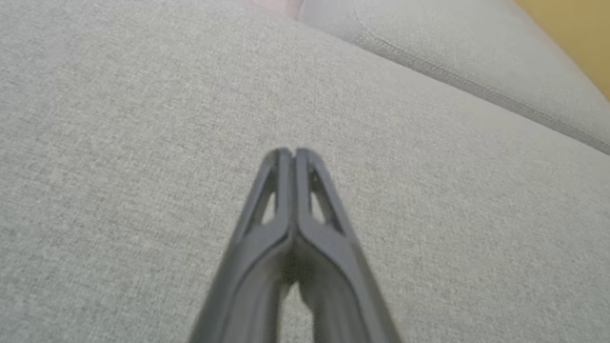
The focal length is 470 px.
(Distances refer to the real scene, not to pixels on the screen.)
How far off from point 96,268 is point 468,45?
0.651 m

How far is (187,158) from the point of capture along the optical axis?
22.7cm

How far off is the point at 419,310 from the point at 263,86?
164mm

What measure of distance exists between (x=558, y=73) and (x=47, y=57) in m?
0.807

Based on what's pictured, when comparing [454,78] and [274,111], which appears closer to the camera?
[274,111]

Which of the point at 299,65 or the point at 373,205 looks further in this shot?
the point at 299,65

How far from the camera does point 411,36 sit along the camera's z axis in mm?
661

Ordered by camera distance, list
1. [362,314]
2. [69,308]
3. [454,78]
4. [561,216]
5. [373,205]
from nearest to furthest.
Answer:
[362,314], [69,308], [373,205], [561,216], [454,78]

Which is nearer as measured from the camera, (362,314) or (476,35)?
(362,314)

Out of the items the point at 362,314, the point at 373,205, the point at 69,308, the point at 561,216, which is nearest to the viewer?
the point at 362,314

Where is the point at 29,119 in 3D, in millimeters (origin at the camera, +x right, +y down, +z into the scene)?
(-126, -24, 206)

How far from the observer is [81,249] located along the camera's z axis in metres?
0.176

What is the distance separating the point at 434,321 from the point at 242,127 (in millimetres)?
139

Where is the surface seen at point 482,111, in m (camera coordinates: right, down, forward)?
(0.169, -0.057, 0.444)

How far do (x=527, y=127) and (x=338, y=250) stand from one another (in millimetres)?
448

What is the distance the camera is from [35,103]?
0.214m

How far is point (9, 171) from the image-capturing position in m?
0.184

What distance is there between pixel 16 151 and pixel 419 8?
66.5 cm

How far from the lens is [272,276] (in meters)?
0.074

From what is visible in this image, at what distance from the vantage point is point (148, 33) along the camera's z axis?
0.968 ft

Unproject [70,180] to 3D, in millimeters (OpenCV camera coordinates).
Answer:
(-98, 4, 193)

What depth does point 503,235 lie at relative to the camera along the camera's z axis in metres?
0.289

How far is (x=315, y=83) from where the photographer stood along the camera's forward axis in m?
0.334
